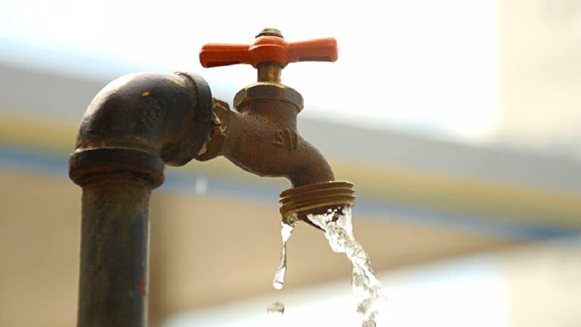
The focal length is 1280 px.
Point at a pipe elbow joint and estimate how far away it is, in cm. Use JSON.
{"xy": [143, 126], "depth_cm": 41.8}
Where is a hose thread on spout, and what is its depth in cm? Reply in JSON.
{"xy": [316, 197], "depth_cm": 47.1}
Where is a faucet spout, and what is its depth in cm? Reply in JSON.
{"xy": [265, 142], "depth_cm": 47.0}
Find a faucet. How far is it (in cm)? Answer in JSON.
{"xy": [273, 123], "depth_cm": 47.4}
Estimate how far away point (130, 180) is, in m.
0.408
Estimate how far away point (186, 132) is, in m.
0.438
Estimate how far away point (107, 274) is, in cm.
40.0
